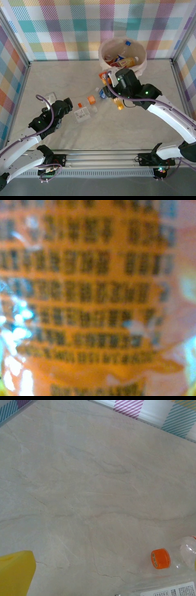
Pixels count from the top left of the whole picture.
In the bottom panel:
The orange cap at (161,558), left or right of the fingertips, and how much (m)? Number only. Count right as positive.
0.074
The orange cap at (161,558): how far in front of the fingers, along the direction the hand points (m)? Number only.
0.115
